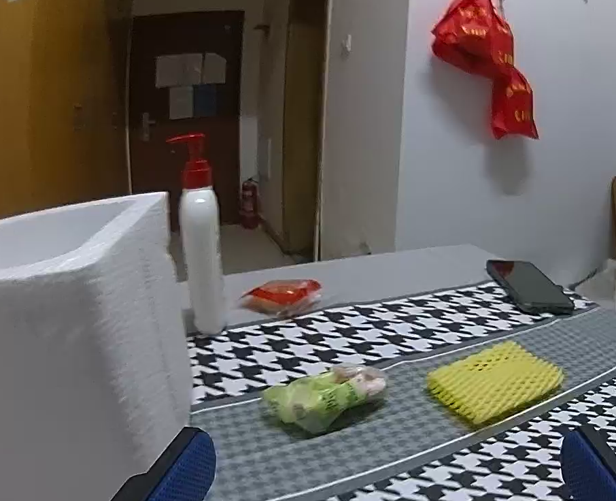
Compare the depth of the dark phone at pixel 530,286 and the spot at 362,272; which is closer to the camera?
the dark phone at pixel 530,286
Is the foam box at pixel 37,337 less than 20 centimeters from the camera? Yes or no?
yes
Check whether the distance from the camera to the red packet at pixel 282,297 is below 90 centimeters. Yes or no?
yes
Is it the case that the spot at 451,282 lies farther from the camera than the white pump bottle at pixel 200,256? Yes or no?
yes
The spot at 92,453 is how far from the camera? Use centimetres.
15.8 centimeters
How far is the spot at 139,46 to the spot at 152,7? Use centimetres.
39.0 centimeters
Which one's further back, the spot at 139,46 or the spot at 396,362?
the spot at 139,46
What is the depth value of the spot at 152,7? Use centimetres.
317.8 centimeters
